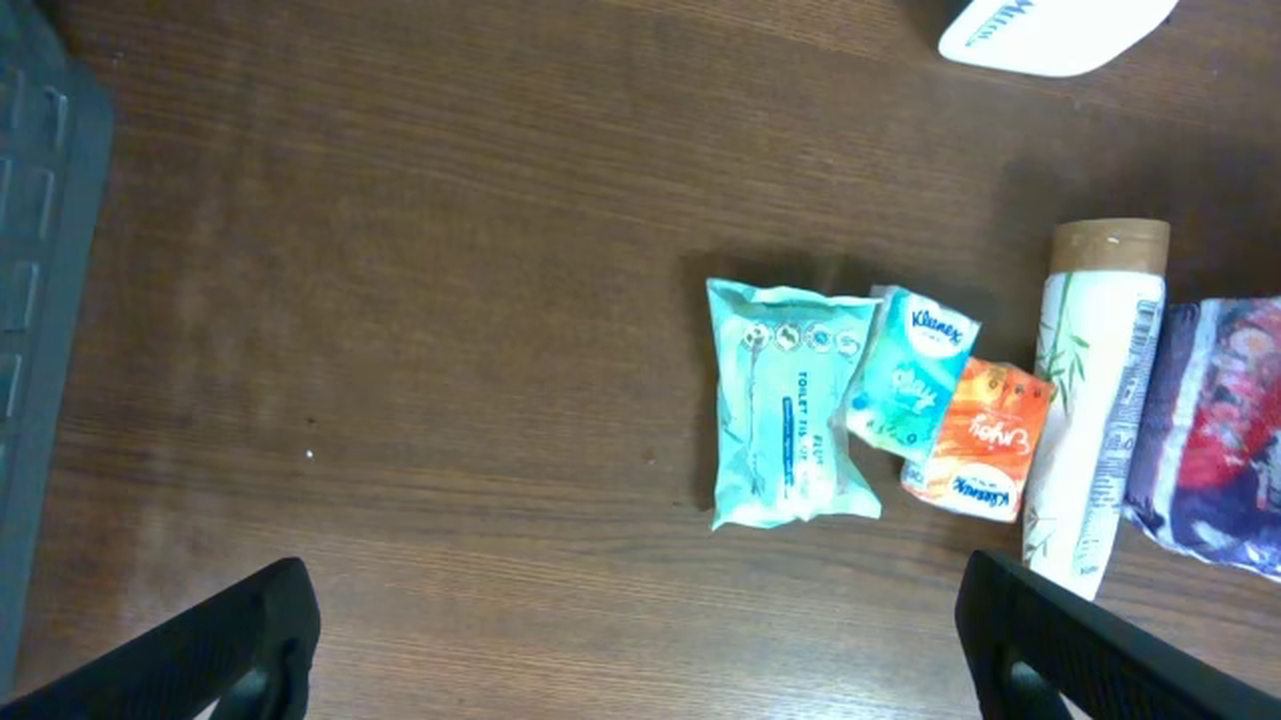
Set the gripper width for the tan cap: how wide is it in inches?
1.0 in.
